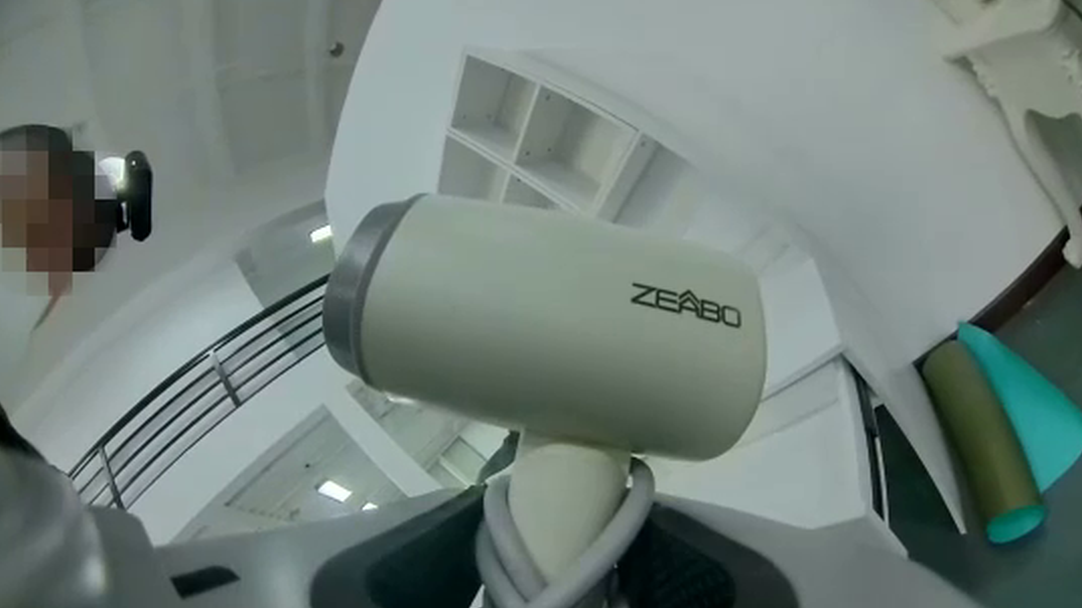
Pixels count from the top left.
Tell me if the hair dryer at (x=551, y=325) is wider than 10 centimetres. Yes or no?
No
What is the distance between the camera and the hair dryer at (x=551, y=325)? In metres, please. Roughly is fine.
0.08 metres
